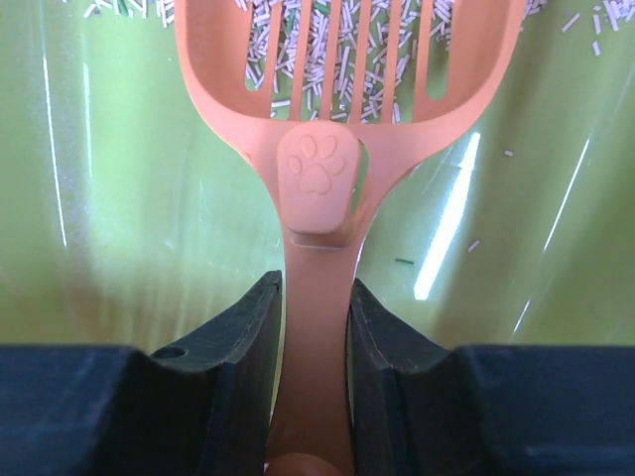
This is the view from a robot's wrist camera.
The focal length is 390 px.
[request] What is the distance between the camera and the orange slotted scoop at pixel (x=317, y=178) (mm)? Answer in a sentence.
[reply] It's about 97mm away.
[request] distance from camera to the spot at pixel (x=437, y=112) (mm)? Answer in a sentence.
[reply] Its depth is about 127mm.
[request] the spot at pixel (x=258, y=126) further from lens than the spot at pixel (x=97, y=42)
Write 1 for yes and 0 for no.
[reply] 0
